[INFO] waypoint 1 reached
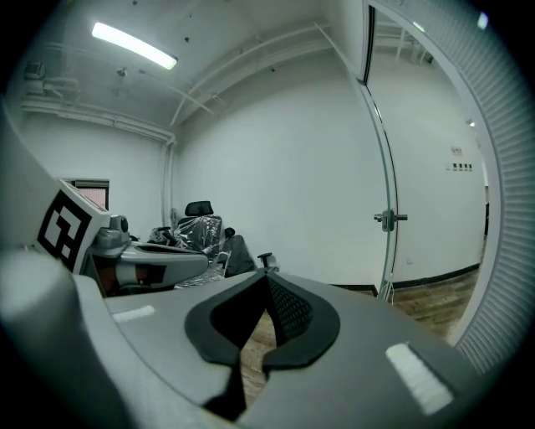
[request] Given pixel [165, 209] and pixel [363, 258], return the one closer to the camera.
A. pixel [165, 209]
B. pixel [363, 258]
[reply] B
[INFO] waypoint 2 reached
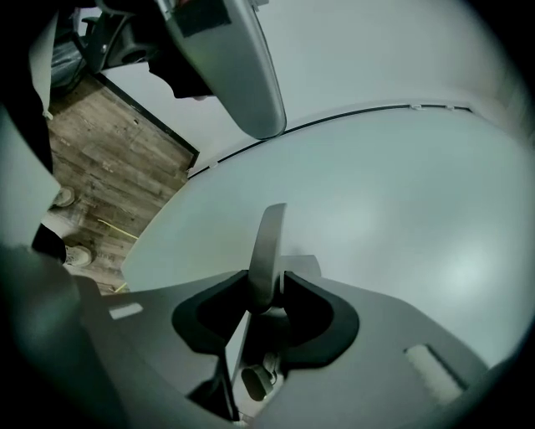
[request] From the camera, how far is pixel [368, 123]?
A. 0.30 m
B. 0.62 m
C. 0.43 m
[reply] C
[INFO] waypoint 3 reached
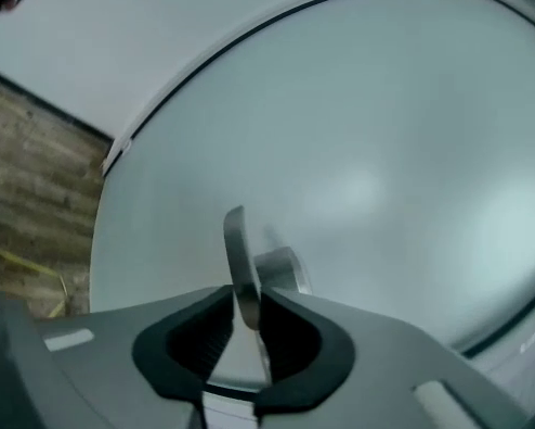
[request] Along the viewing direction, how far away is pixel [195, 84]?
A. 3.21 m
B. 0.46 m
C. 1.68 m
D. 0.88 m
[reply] B
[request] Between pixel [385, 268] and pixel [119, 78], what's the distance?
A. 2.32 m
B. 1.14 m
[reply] B
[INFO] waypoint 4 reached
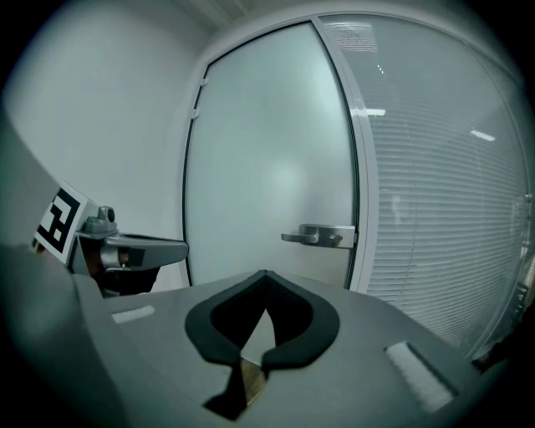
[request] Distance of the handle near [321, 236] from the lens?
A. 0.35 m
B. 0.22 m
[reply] A
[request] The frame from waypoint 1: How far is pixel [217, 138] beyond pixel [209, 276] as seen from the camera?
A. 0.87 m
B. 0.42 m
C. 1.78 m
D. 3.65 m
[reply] A
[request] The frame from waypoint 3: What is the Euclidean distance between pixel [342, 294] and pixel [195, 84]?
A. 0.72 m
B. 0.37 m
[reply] A
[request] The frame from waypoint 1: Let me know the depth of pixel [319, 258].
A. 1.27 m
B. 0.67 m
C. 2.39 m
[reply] A
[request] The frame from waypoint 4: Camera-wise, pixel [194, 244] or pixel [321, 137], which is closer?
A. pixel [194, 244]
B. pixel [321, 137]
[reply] B
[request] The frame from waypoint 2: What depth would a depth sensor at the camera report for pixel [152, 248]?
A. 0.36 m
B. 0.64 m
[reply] B
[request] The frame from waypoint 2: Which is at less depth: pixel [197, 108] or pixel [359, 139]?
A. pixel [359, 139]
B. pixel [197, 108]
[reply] A
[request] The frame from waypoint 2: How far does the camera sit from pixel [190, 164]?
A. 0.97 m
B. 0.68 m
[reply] A
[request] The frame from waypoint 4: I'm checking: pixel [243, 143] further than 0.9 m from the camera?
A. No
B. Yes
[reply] A
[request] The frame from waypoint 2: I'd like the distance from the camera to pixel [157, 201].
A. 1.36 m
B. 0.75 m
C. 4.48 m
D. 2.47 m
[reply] B
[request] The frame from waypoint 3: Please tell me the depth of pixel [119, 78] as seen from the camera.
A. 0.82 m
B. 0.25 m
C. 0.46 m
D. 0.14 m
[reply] C
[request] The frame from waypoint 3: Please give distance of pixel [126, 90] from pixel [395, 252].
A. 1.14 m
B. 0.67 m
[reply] A
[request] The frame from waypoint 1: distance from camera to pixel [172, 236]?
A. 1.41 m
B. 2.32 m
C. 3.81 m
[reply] A
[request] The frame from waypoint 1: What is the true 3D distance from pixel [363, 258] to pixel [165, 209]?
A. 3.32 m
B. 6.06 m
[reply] A
